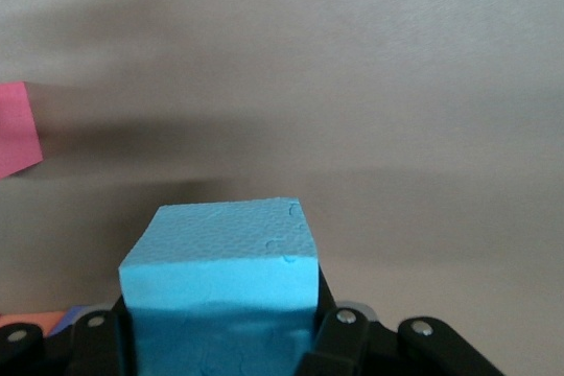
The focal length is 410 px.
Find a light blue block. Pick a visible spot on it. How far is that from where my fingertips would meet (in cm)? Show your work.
Where the fingertips would meet: at (231, 276), depth ≈ 16.4 cm
Light blue block: at (219, 278), depth ≈ 11.7 cm
Forward = object depth − fingertip depth = 11.7 − 16.4 = -4.7 cm
Right of the fingertips ≈ 0.0 cm
Down from the fingertips ≈ -1.6 cm
Straight-line distance = √(forward² + right² + down²) = √((-4.7)² + 0.0² + (-1.6)²) = 5.0 cm
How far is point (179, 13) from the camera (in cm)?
27.5
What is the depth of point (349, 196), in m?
0.287
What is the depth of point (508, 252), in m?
0.285
